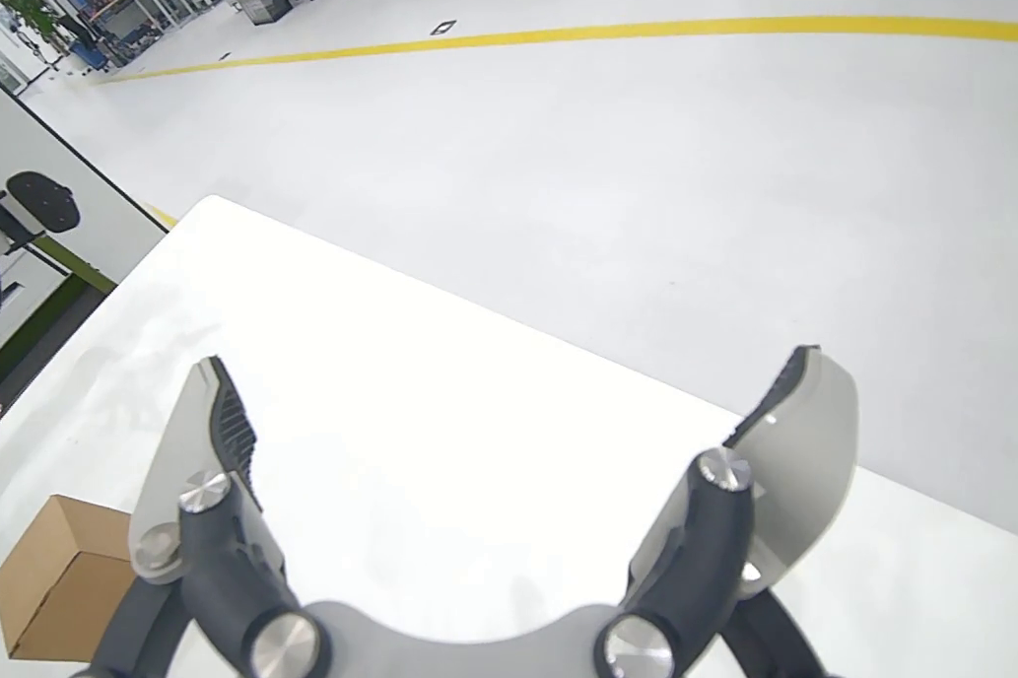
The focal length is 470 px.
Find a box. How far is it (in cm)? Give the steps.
Position in the image: (59, 571)
Opposite edges: (20, 658), (102, 506)
Size in pixels = sqrt((102 - 20)^2 + (658 - 506)^2) = 173 px
True size: about 11.0 cm
Depth = focal length * true size / size in pixels = 470 * 11.0 / 173 = 29.9 cm
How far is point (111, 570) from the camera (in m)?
0.307
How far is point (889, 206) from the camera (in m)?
0.883
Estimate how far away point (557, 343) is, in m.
0.337
